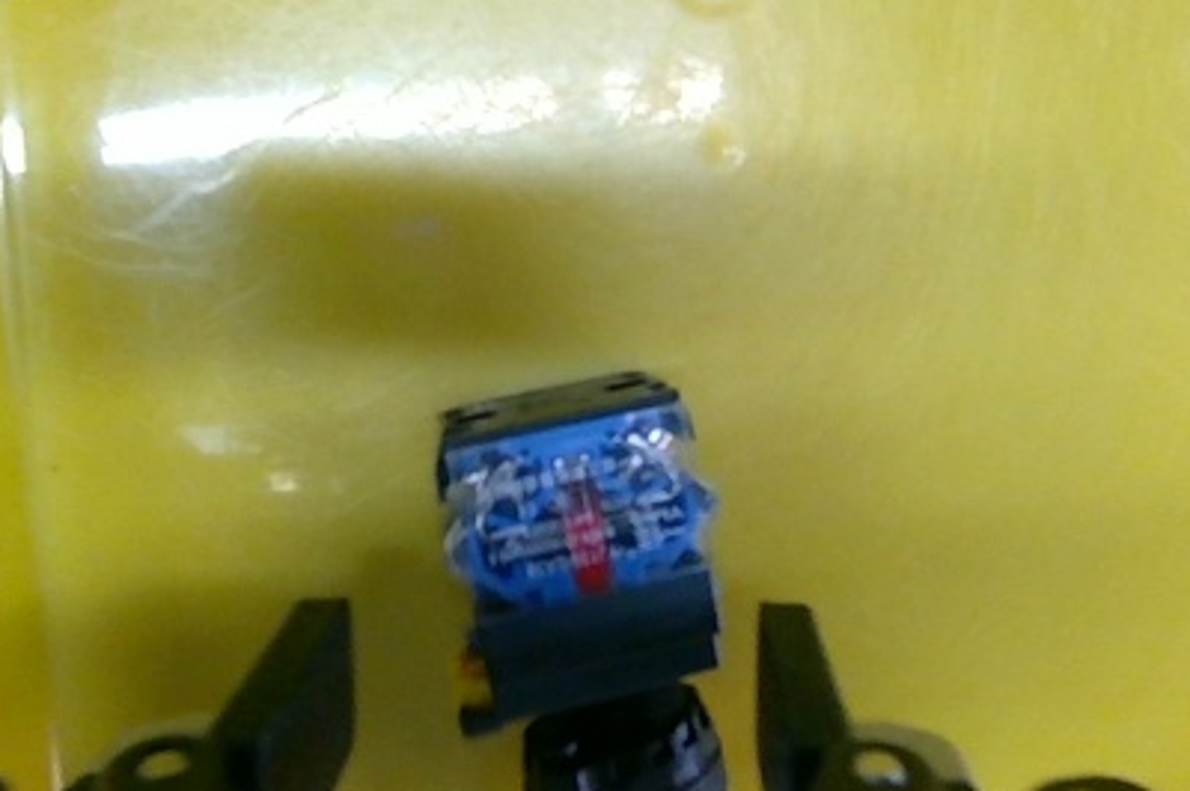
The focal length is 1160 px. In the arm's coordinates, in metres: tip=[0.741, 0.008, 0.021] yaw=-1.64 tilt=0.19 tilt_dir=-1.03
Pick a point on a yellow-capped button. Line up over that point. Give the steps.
Yellow-capped button: pixel (584, 676)
Spot straight below the gripper: (559, 664)
Gap right in the image ≈ 0.003 m
Gap up in the image ≈ 0.001 m
Image right, in the arm's axes = (cos(yaw), sin(yaw)) = (cos(-1.64), sin(-1.64)) = (-0.069, -0.998)
Image up, in the arm's axes = (-sin(yaw), cos(yaw)) = (0.998, -0.069)
Move = gap right · image right + gap up · image up = 0.003 · (-0.069, -0.998) + 0.001 · (0.998, -0.069) = (0.001, -0.003) m
Goal = tip + move = (0.741, 0.008) + (0.001, -0.003) = (0.742, 0.005) m
Length of the move = √(0.001² + (-0.003)²) = 0.003 m
Lined up before moving (within 0.02 m)? 0.003 < 0.02, so yes
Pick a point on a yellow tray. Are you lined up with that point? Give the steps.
Yellow tray: pixel (1105, 123)
Spot straight below the gripper: (559, 664)
Gap right in the image ≈ 0.095 m
Gap up in the image ≈ 0.079 m
Image right, in the arm's axes = (cos(yaw), sin(yaw)) = (cos(-1.64), sin(-1.64)) = (-0.069, -0.998)
Image up, in the arm's axes = (-sin(yaw), cos(yaw)) = (0.998, -0.069)
Move = gap right · image right + gap up · image up = 0.095 · (-0.069, -0.998) + 0.079 · (0.998, -0.069) = (0.072, -0.100) m
Goal = tip + move = (0.741, 0.008) + (0.072, -0.100) = (0.813, -0.092) m
Length of the move = √(0.072² + (-0.100)²) = 0.123 m
Lined up (within 0.02 m)? 0.123 ≥ 0.02, so no
